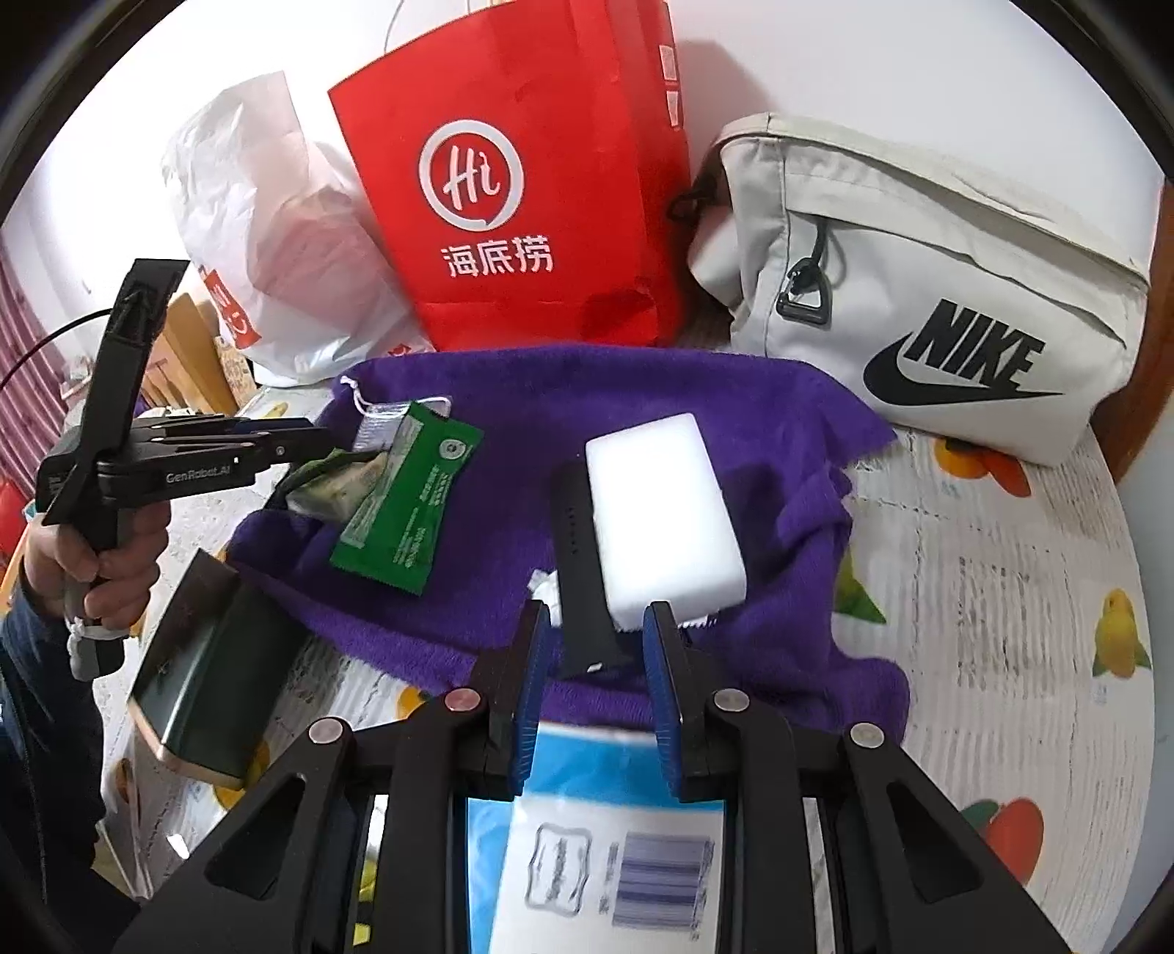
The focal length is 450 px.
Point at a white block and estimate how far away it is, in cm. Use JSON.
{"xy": [662, 518], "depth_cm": 16.6}
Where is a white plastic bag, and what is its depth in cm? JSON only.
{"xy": [307, 296], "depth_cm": 30.5}
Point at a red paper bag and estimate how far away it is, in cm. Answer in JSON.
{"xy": [519, 150], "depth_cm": 21.2}
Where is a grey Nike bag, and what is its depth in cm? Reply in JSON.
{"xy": [955, 296], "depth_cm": 17.0}
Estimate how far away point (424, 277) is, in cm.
32.2
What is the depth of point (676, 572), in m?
0.153
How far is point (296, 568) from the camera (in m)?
0.250
